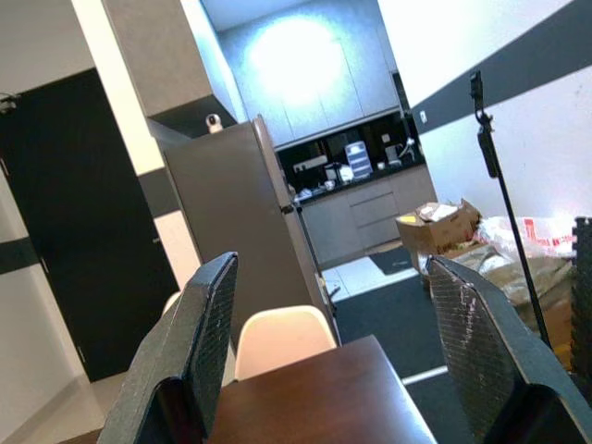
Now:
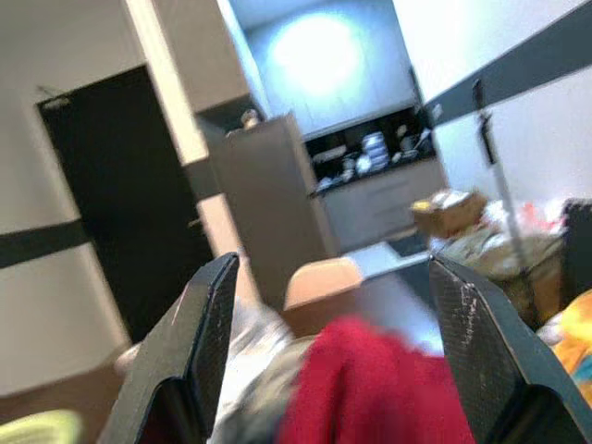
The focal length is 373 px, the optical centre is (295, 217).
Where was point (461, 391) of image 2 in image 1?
on the gripper
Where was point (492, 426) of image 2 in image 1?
on the gripper
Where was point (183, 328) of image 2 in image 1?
on the gripper
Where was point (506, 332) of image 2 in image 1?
on the gripper
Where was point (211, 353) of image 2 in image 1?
on the gripper
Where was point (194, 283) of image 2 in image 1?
on the gripper
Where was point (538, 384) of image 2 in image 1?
on the gripper
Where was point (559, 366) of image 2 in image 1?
on the gripper
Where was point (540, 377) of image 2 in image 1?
on the gripper
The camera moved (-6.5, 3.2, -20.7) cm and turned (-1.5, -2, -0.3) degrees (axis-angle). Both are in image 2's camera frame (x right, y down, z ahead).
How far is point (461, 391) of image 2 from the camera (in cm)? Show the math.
In image 1: it moves with the camera, so can't triangulate
Estimated depth ≈ 8.8 cm
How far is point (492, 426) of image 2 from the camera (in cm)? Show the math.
In image 1: it moves with the camera, so can't triangulate
Estimated depth ≈ 7.8 cm
